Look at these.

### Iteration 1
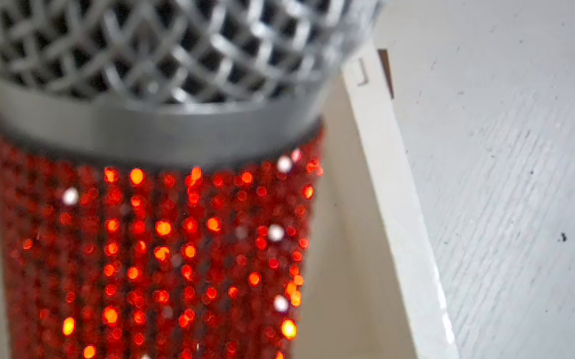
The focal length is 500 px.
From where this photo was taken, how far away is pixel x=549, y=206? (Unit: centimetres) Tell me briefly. 34 centimeters, roughly.

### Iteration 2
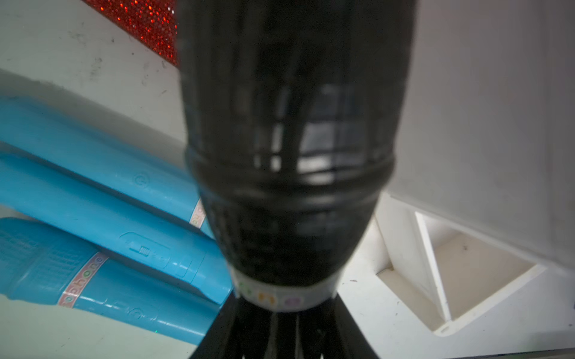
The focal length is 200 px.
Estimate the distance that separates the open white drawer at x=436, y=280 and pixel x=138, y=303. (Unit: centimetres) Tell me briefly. Close to 24 centimeters.
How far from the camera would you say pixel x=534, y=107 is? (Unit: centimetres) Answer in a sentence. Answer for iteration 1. That's 34 centimeters.
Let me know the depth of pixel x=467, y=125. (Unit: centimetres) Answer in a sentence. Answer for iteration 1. I'd estimate 34 centimeters.
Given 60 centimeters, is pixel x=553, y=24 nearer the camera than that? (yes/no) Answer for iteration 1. yes
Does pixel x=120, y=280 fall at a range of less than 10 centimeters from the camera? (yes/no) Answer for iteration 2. no
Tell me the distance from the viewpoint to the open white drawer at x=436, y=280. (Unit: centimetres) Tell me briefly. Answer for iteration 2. Roughly 16 centimeters from the viewpoint.
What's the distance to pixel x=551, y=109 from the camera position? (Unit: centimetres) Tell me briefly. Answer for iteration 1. About 34 centimeters.
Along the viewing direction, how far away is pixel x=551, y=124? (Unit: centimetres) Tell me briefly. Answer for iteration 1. Roughly 34 centimeters from the viewpoint.
